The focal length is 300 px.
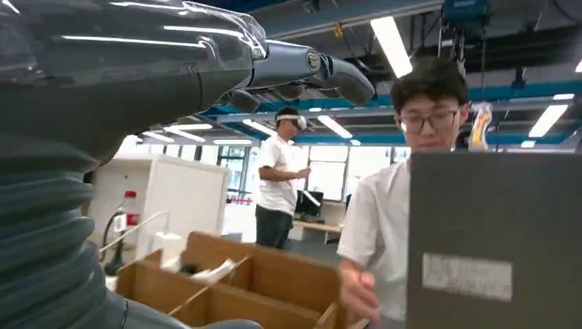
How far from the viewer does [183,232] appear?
1.995 ft
